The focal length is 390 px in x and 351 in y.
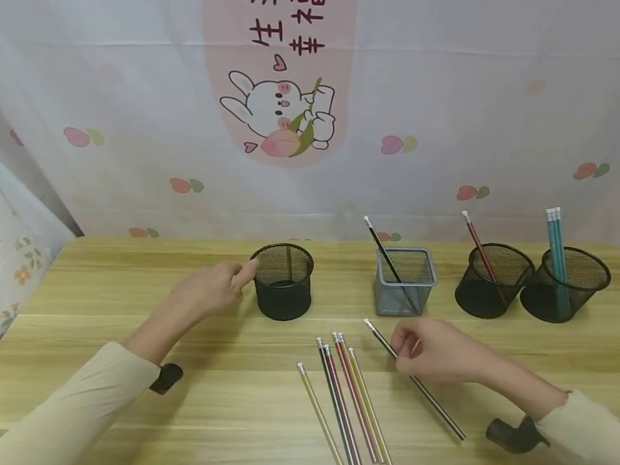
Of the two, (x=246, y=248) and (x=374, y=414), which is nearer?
(x=374, y=414)

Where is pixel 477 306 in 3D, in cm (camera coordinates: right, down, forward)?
(25.7, 12.6, 58.0)

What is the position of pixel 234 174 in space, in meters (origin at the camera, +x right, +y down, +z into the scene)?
(-0.112, -0.095, 0.596)

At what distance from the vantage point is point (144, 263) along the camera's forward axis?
65.9 centimetres

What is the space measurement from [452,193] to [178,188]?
0.429 m

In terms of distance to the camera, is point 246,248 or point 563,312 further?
point 246,248

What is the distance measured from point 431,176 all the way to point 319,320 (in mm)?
296

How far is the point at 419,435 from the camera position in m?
0.450

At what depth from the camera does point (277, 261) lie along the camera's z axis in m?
0.588

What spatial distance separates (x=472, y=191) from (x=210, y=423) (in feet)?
1.711

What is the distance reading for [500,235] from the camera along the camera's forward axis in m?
0.668

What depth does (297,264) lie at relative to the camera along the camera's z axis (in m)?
0.587

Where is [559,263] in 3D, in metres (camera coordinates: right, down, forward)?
(0.367, 0.051, 0.554)

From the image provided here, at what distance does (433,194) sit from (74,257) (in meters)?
0.603

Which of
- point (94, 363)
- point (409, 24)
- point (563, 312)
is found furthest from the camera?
point (563, 312)

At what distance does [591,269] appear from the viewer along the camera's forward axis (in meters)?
0.535

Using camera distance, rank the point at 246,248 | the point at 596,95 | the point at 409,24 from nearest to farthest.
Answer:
the point at 409,24, the point at 596,95, the point at 246,248

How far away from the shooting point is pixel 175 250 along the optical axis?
681mm

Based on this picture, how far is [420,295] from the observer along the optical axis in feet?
2.000

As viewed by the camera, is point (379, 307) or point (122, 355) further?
point (379, 307)

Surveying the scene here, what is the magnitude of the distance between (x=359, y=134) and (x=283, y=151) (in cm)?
11.0

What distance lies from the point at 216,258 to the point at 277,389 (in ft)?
0.888

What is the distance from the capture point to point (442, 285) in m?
0.635
